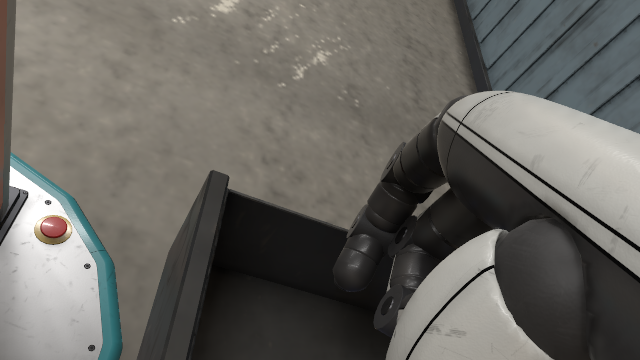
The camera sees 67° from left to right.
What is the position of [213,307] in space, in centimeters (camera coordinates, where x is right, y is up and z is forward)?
(-7.5, -8.9, 34.2)

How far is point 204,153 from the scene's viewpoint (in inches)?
48.83

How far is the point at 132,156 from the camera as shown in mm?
1135

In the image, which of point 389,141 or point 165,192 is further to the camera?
point 389,141

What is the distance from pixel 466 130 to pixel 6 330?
0.649 metres

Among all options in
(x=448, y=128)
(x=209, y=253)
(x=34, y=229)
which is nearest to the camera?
(x=448, y=128)

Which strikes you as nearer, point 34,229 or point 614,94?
point 34,229

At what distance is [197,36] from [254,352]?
1.328 m

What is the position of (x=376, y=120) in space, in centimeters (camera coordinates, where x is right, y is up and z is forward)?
(19.4, 20.5, 167.9)

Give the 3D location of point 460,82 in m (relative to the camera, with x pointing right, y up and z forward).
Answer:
(0.619, 0.429, 2.148)

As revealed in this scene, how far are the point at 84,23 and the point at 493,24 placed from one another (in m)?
1.685

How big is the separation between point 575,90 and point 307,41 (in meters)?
0.927

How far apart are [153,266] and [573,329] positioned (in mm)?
1005

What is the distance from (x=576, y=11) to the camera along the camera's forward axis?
172.1cm

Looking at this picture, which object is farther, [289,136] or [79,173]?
[289,136]

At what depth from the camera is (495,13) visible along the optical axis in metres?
2.227

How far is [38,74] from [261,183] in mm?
584

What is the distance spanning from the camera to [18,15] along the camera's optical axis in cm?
122.0

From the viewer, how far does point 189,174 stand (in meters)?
1.181

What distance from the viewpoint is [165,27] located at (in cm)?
145.1

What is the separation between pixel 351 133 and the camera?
1.572 metres

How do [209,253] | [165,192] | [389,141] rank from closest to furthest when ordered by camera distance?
[209,253], [165,192], [389,141]

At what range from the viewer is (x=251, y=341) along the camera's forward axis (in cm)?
34.1
